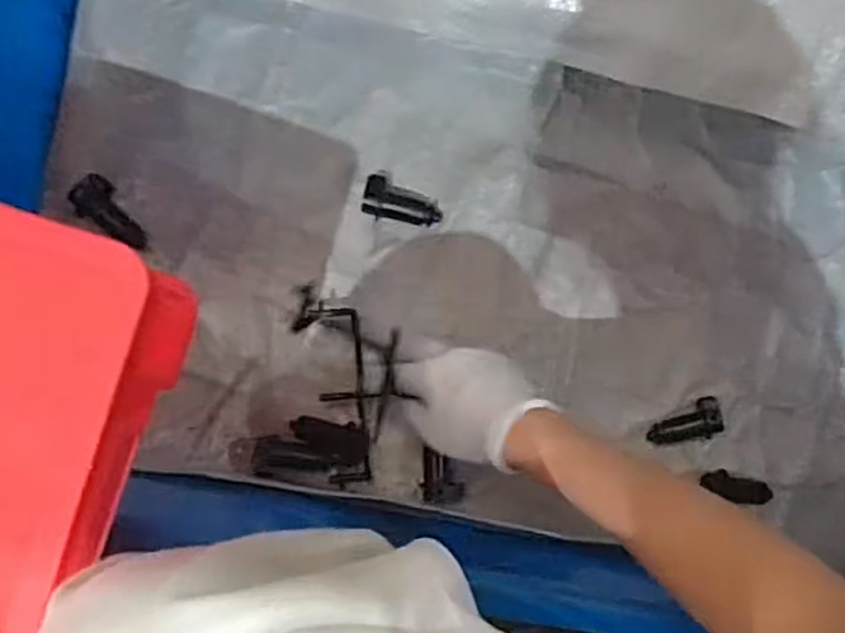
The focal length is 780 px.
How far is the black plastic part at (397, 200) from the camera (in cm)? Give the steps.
Opposite edges: (365, 181), (440, 222)
Real span ≈ 7.1 cm
Apparent span = √((440 - 365)² + (222 - 181)²) = 85 px
Depth = focal length × real span / apparent span = 780 × 7.1 / 85 = 65.2 cm
